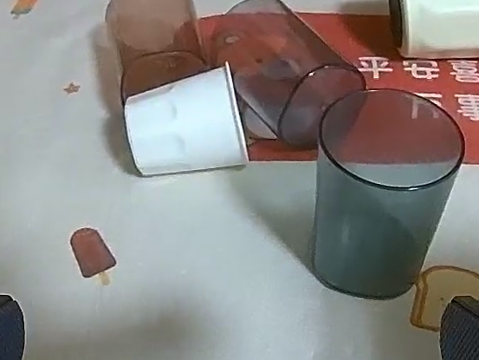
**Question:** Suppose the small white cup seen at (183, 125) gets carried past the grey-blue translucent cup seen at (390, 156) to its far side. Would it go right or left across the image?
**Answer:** Right

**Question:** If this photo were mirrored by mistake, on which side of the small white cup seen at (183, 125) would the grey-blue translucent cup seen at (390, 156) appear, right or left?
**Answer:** Left

